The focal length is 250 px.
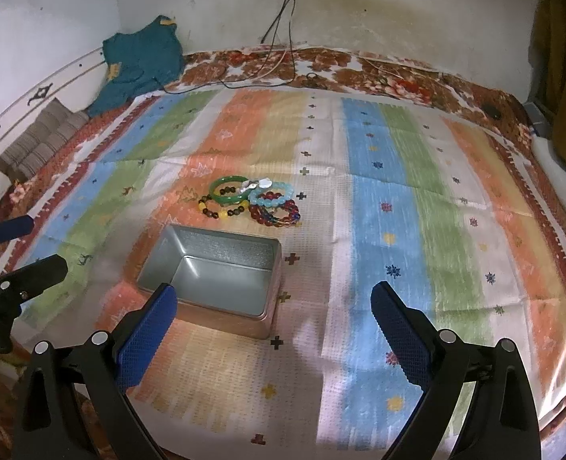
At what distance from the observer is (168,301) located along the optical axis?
9.9cm

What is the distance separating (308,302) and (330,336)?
4.9 centimetres

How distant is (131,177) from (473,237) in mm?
657

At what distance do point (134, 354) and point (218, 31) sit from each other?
121.9cm

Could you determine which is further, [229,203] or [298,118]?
[298,118]

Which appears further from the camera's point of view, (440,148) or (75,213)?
(440,148)

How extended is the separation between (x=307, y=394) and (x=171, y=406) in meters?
0.138

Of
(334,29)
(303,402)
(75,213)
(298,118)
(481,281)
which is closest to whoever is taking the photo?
(303,402)

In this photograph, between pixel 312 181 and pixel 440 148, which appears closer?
pixel 312 181

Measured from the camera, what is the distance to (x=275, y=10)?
2.329 ft

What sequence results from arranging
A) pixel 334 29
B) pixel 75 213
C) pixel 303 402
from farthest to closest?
pixel 334 29 → pixel 75 213 → pixel 303 402

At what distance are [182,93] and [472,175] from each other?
895 millimetres

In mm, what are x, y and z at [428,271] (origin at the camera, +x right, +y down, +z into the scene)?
(207, 60, 302)

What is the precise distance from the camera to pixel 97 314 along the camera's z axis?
24.2 cm

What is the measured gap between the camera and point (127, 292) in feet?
0.891

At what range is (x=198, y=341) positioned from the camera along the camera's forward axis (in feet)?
0.804

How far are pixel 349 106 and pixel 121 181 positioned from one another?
23.69 inches

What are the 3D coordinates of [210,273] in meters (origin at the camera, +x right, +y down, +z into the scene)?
(-0.093, 0.056, 0.301)

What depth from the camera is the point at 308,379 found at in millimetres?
217

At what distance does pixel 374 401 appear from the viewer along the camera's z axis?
0.652ft

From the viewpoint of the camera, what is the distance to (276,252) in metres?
0.250

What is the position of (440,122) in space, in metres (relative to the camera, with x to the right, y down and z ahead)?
(0.487, -0.322, 0.587)

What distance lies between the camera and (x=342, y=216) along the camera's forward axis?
0.362 m
